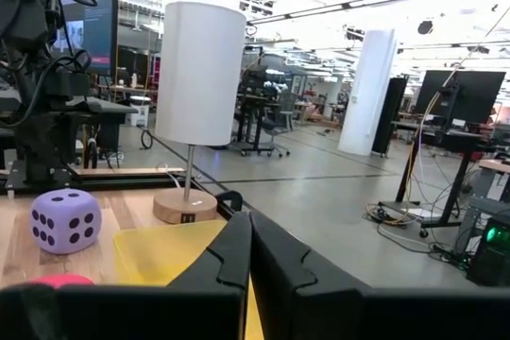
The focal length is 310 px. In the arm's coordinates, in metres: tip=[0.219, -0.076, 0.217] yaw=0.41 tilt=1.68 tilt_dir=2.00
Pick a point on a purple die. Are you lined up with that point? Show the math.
Purple die: pixel (64, 212)
Where the gripper would land if lowered vertically: below the image
Gap right in the image: about -0.226 m
Gap up in the image: about 0.327 m
Image right, in the arm's axes = (cos(yaw), sin(yaw)) = (cos(0.41), sin(0.41)) = (0.917, 0.399)
Image up, in the arm's axes = (-sin(yaw), cos(yaw)) = (-0.399, 0.917)
Move = gap right * image right + gap up * image up = -0.226 * (0.917, 0.399) + 0.327 * (-0.399, 0.917) = (-0.338, 0.210) m
Target = tip + move = (0.219, -0.076) + (-0.338, 0.210) = (-0.119, 0.134) m
Distance to move = sqrt((-0.338)^2 + 0.210^2) = 0.398 m
Lined up (within 0.02 m)? 0.398 >= 0.02, so no
